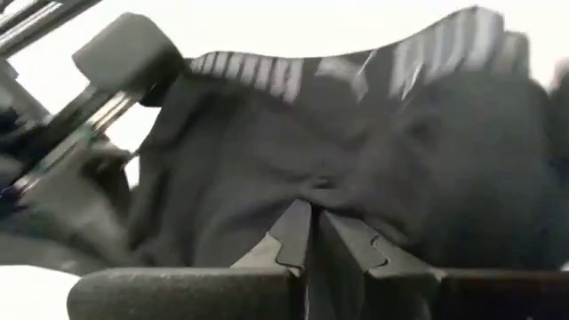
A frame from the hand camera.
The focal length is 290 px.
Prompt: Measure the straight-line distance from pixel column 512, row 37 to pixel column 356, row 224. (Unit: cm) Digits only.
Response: 11.8

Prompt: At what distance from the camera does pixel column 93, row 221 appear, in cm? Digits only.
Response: 14.6

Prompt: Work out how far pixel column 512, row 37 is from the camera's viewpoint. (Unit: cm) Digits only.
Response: 12.6

